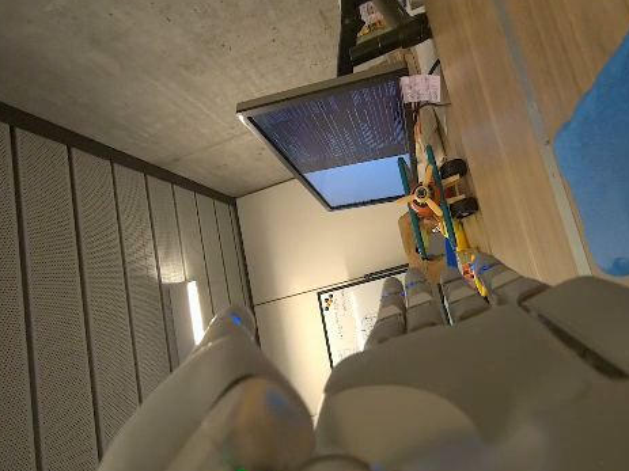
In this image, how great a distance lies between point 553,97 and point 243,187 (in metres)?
2.512

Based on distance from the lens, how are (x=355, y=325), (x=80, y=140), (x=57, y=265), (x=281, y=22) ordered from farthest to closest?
(x=355, y=325) → (x=80, y=140) → (x=57, y=265) → (x=281, y=22)

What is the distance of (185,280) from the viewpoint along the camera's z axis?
2002 millimetres

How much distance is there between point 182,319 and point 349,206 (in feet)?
3.973

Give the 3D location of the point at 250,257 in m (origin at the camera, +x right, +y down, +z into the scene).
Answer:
(-0.516, 0.174, 2.623)

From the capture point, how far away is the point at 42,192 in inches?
56.89

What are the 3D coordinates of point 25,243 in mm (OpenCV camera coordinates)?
(-1105, 35, 1335)

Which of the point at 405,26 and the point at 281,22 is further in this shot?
the point at 281,22

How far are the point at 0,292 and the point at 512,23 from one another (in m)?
1.643

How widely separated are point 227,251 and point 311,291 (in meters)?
0.708

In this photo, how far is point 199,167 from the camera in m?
2.152

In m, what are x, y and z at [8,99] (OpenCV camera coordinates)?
(-1.192, -0.489, 1.401)

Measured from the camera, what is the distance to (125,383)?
1.517 m

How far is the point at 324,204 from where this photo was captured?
3.830 feet

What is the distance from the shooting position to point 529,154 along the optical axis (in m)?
0.260

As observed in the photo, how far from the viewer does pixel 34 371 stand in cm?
124.2

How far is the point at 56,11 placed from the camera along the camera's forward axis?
1094 millimetres

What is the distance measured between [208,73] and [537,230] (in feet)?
4.800

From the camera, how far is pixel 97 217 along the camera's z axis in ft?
5.336

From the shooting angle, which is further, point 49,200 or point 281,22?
point 49,200

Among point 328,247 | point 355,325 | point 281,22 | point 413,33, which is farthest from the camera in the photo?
point 328,247

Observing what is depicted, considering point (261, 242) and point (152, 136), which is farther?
point (261, 242)

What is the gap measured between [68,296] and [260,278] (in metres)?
1.299
